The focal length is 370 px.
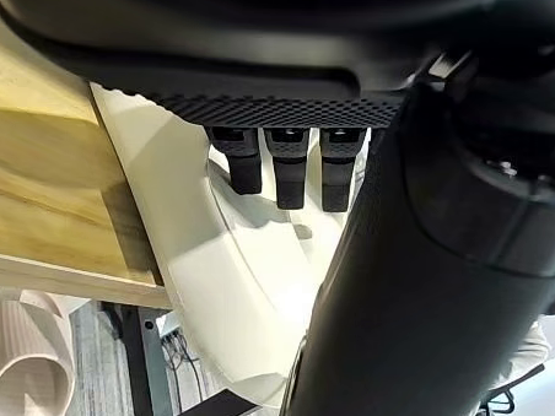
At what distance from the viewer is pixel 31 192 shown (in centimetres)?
14.6

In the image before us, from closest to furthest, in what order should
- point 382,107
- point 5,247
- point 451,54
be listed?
point 451,54 → point 382,107 → point 5,247

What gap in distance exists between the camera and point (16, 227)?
0.448 ft

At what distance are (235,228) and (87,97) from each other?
0.101 meters

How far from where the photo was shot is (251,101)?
7.4 centimetres

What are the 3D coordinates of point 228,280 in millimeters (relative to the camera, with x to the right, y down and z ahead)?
(-18, 28, 149)

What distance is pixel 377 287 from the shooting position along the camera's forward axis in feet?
0.199

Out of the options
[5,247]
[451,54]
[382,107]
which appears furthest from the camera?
[5,247]

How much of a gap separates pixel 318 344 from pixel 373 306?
0.021 m

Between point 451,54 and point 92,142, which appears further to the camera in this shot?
point 92,142

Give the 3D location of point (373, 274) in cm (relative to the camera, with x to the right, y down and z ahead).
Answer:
(1.6, 1.1, 6.1)

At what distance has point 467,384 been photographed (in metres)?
0.064

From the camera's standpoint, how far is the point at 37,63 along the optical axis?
17.6 centimetres

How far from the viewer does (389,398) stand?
0.071 m

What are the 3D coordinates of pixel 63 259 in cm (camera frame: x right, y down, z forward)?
(-7.5, 1.8, 14.4)

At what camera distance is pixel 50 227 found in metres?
0.146

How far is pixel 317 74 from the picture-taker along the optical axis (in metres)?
0.054

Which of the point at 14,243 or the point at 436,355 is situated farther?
the point at 14,243

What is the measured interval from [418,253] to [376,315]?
15 millimetres

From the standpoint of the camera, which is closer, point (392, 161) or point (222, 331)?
point (392, 161)

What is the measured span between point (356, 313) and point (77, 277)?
120 mm

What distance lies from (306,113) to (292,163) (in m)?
0.068

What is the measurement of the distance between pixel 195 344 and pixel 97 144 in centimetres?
10.0
